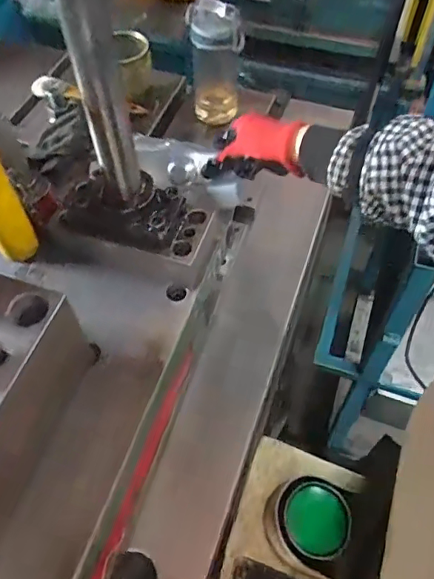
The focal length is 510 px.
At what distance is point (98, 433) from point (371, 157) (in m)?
0.330

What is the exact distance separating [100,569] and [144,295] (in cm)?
23.8

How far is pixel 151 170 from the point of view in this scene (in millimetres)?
614

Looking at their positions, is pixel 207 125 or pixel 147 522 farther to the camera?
pixel 207 125

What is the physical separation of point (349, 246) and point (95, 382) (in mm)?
1193

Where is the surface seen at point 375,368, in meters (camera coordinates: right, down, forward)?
(0.320, 0.159, 1.031)

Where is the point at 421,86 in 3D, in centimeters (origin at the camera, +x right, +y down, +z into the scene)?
(62.1, -61.9, 152.7)

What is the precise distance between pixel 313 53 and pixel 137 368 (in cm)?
143.0

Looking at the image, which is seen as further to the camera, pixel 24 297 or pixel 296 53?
pixel 296 53

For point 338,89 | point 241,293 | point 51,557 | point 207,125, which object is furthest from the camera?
point 338,89

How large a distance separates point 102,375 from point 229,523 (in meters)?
0.219

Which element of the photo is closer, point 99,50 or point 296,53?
point 99,50

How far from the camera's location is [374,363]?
1.030 m

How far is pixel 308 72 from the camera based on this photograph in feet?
5.354

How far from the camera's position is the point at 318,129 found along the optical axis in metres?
0.476

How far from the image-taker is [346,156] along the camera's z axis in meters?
0.464

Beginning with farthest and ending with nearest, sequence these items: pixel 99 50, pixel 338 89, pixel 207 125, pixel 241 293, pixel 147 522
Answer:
pixel 338 89 > pixel 207 125 > pixel 241 293 > pixel 147 522 > pixel 99 50

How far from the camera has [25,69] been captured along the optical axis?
0.844 metres

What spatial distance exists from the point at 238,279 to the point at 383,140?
0.243 metres

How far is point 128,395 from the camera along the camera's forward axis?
0.446 m

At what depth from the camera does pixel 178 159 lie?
61.5cm

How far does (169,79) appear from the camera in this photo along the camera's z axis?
0.795m

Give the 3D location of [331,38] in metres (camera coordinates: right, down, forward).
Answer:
(0.350, -0.767, 1.532)
